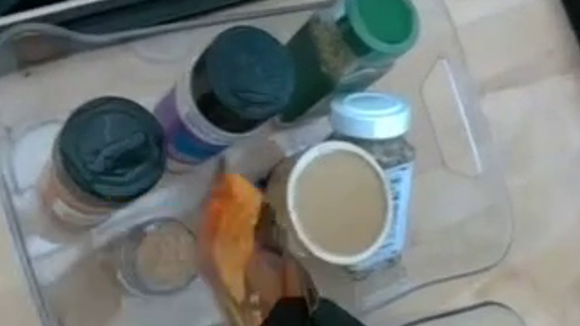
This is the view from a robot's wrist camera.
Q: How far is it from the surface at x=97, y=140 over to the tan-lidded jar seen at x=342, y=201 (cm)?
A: That's roughly 11.3 cm.
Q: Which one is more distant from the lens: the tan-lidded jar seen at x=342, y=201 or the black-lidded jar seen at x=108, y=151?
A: It would be the tan-lidded jar.
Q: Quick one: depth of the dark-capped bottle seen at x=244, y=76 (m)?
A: Roughly 0.258 m.
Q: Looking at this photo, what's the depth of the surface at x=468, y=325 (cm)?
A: That's 43.7 cm.
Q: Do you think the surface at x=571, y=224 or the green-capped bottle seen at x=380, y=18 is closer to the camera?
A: The green-capped bottle seen at x=380, y=18.
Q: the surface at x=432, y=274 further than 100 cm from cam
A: Nope
